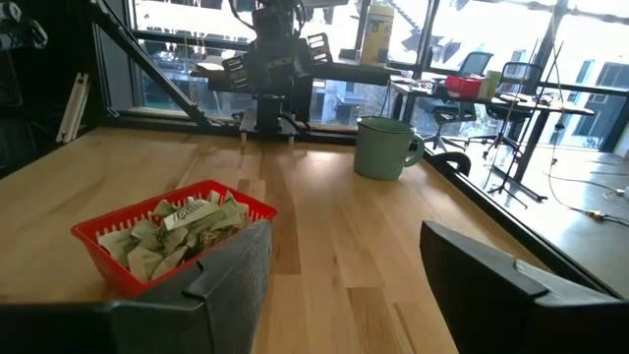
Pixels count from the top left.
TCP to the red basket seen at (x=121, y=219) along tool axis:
17.8 centimeters
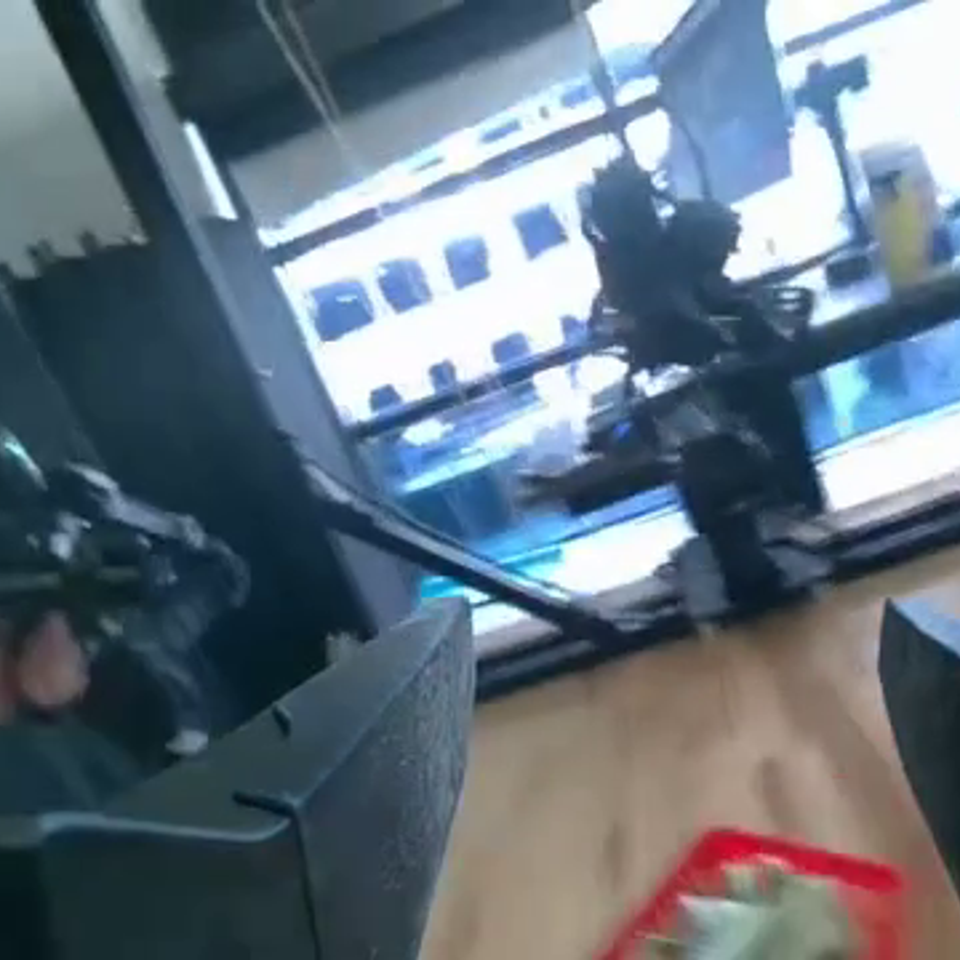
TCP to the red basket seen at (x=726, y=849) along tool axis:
24.5 centimeters
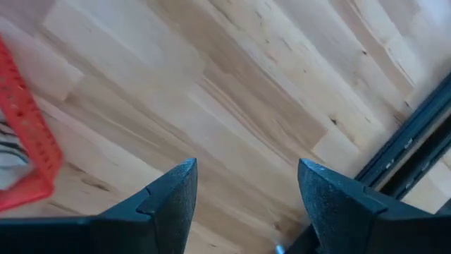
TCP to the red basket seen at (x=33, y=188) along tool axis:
7.4 centimeters
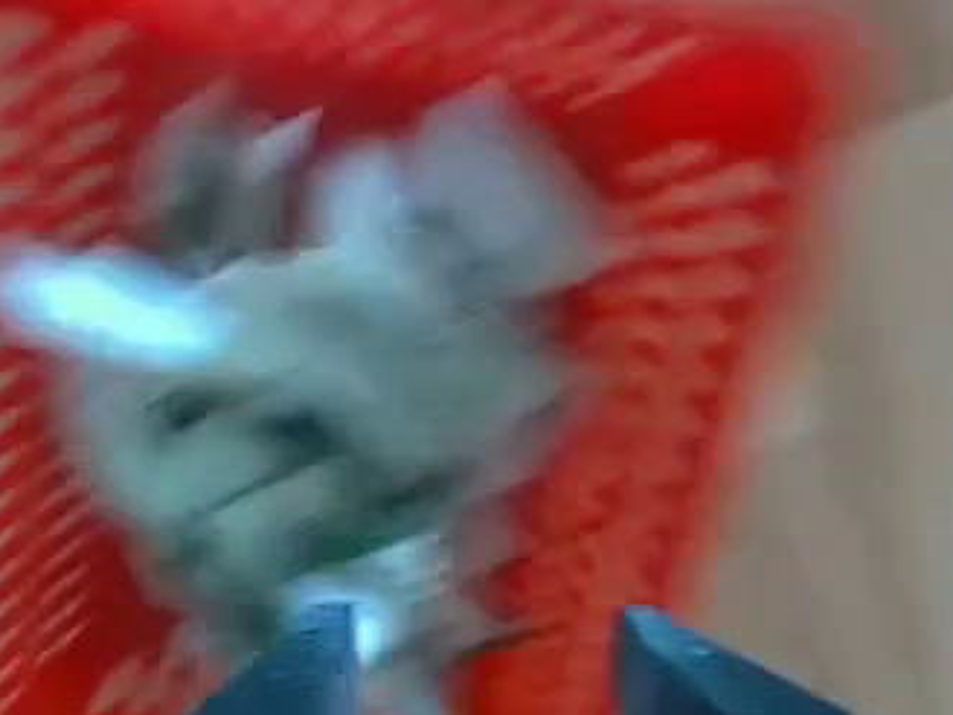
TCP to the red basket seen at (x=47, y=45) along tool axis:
5.1 centimeters
